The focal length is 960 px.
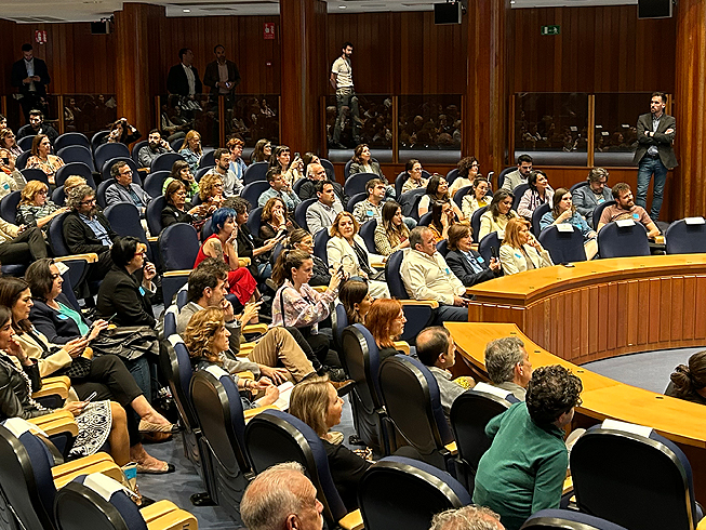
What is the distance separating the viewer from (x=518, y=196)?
1070 centimetres

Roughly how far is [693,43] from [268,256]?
745cm

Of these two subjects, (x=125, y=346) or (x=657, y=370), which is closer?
(x=125, y=346)

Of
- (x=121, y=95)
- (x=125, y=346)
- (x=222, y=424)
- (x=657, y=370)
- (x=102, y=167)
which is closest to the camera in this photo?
(x=222, y=424)

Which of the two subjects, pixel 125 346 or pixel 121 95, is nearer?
pixel 125 346

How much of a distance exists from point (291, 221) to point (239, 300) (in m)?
2.32

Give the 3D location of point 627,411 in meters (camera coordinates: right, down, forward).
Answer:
(1.18, 0.63, 4.18)

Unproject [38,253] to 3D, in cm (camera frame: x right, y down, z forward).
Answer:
(-225, -8, 686)

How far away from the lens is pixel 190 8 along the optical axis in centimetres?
1749

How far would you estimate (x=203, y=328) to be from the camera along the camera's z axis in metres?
4.65

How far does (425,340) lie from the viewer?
4593mm

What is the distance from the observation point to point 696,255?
7.87m

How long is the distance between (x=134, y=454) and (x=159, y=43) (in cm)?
1286

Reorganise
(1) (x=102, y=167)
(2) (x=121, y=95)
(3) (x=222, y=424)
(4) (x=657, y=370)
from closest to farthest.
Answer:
(3) (x=222, y=424)
(4) (x=657, y=370)
(1) (x=102, y=167)
(2) (x=121, y=95)

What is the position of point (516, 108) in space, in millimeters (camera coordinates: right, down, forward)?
(2445, -2342, 14454)

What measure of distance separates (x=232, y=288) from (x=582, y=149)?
8.54m

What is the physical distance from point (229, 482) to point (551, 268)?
3.88m

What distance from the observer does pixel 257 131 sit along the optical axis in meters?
15.4

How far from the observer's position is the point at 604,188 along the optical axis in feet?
34.0

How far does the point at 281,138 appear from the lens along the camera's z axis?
1532 centimetres

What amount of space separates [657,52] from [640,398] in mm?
14431

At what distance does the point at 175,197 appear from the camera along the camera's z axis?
827 cm

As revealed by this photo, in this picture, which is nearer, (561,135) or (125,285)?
(125,285)
